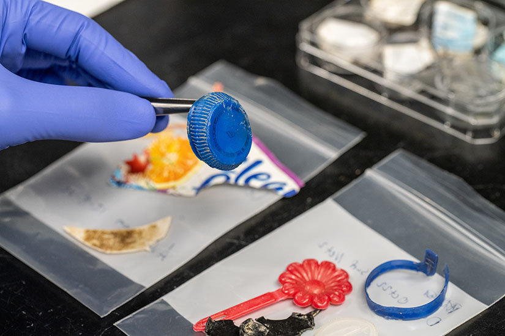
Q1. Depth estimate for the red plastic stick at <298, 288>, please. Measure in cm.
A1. about 37.5 cm

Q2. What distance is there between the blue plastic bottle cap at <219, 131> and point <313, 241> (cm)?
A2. about 7.3 cm

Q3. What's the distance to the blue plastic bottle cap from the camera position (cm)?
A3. about 35.5 cm

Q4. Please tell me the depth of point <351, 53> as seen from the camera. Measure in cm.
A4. about 47.6 cm

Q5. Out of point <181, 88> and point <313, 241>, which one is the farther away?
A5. point <181, 88>

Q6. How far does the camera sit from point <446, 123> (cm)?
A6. about 45.0 cm

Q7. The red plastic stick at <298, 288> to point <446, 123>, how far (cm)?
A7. about 12.4 cm

